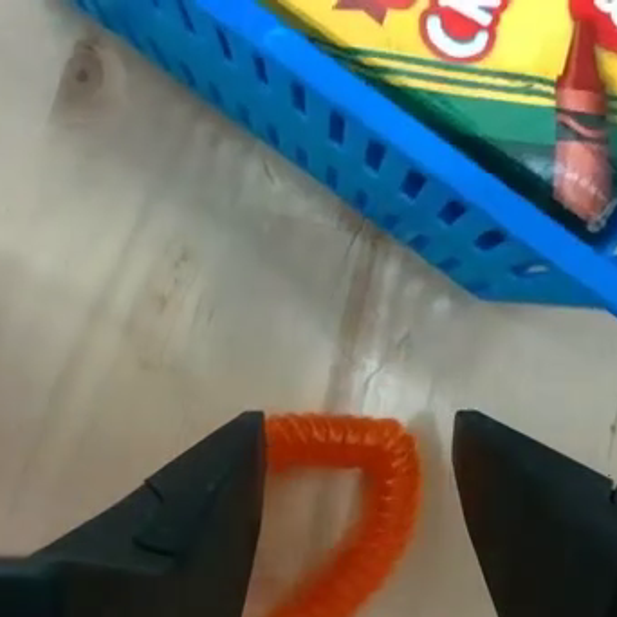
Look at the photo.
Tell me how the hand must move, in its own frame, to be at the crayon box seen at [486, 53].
19 millimeters to the right, 66 millimeters up and 9 millimeters forward
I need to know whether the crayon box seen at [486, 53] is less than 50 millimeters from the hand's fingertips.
no
